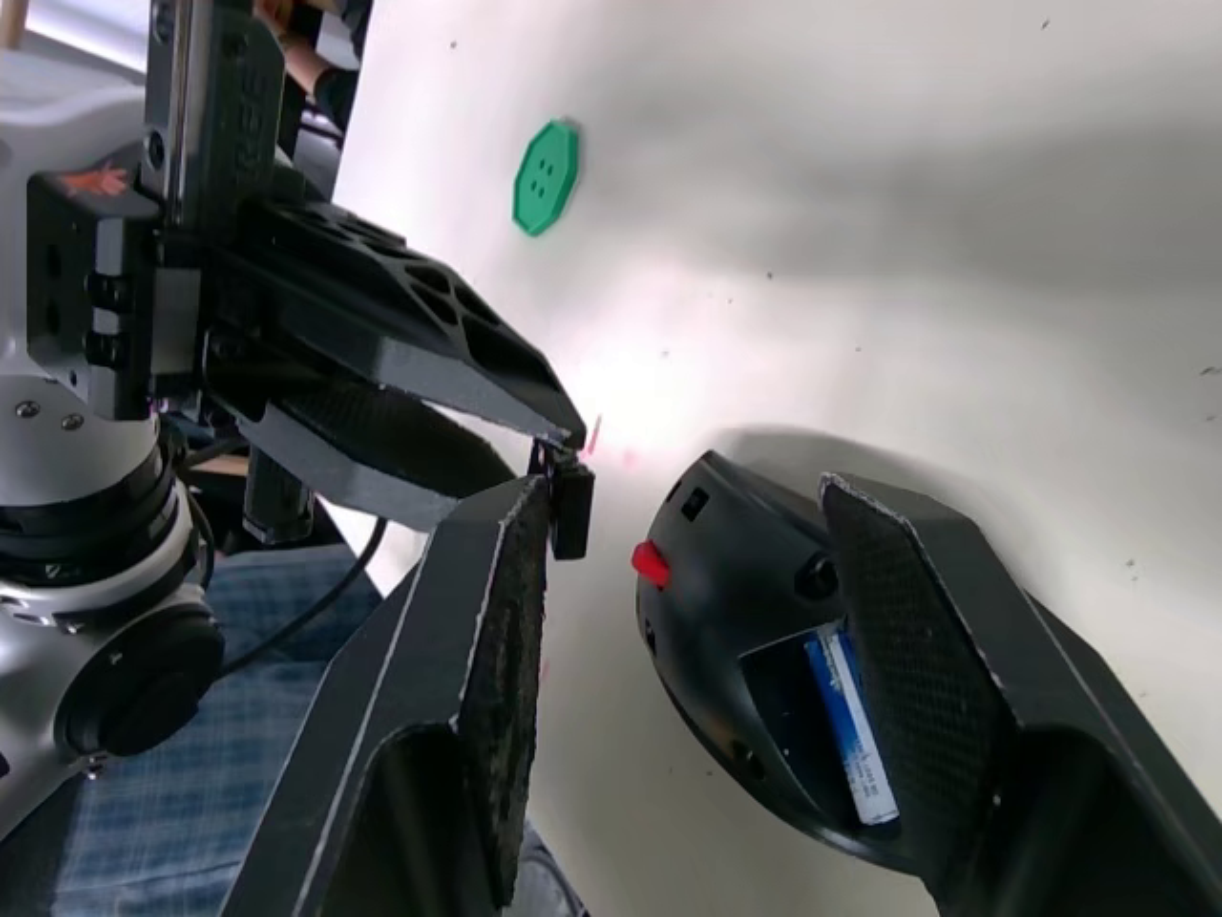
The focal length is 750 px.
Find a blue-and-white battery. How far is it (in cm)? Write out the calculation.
Location: (833, 663)
Opposite edges: (822, 627), (883, 822)
Apparent span = √((883 - 822)² + (822 - 627)²) = 204 px
Physical span ≈ 3.6 cm
Distance from the camera = focal length × physical span / apparent span = 750 × 3.6 / 204 = 13.2 cm
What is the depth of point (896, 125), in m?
0.18
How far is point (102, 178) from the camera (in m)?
0.13
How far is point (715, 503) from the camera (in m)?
0.18
